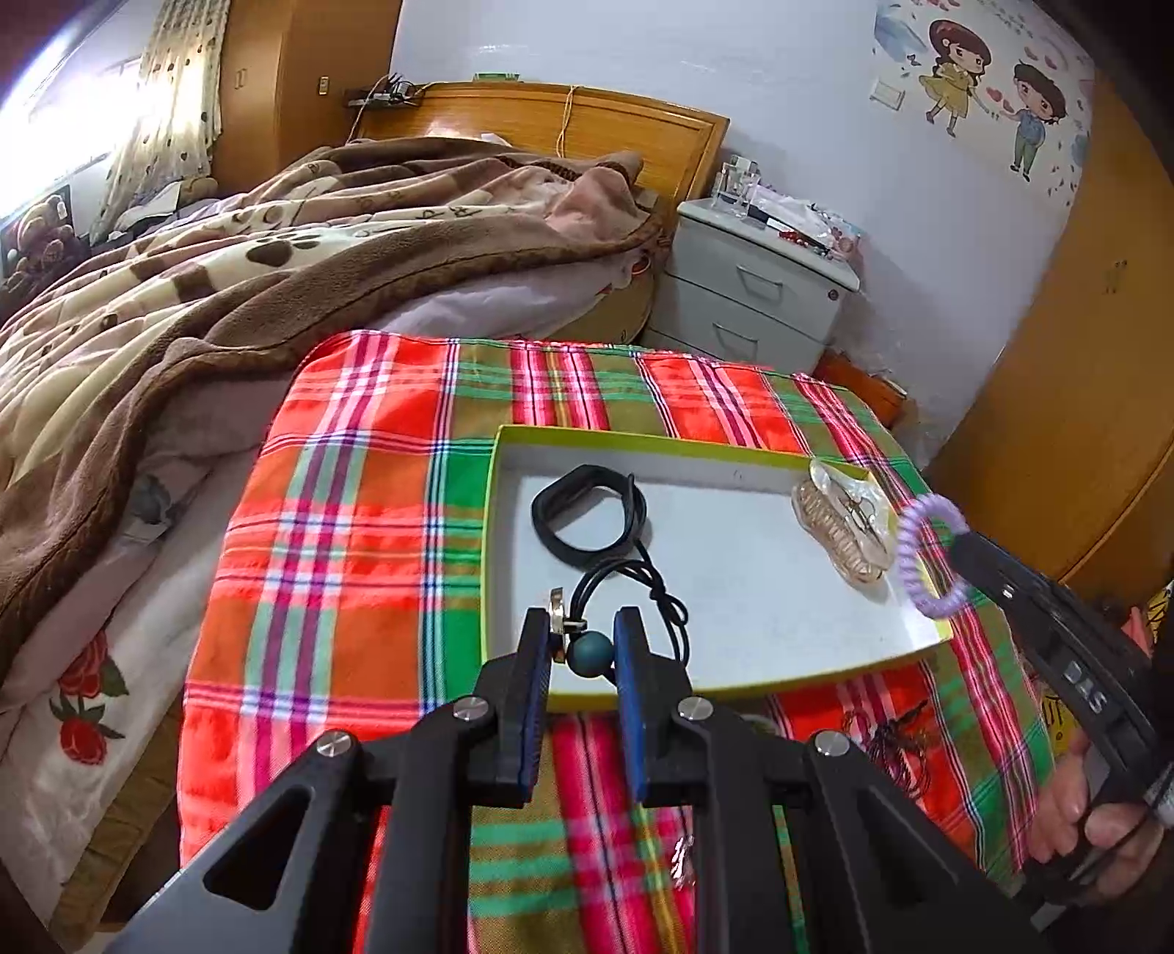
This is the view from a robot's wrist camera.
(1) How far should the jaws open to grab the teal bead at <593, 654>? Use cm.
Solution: I'd estimate 1.3 cm.
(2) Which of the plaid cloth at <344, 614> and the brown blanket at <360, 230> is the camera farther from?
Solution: Looks like the brown blanket.
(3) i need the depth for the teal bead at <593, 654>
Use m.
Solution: The teal bead at <593, 654> sits about 0.119 m away.
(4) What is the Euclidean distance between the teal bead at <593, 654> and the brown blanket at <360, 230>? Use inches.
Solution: My estimate is 31.0 in.
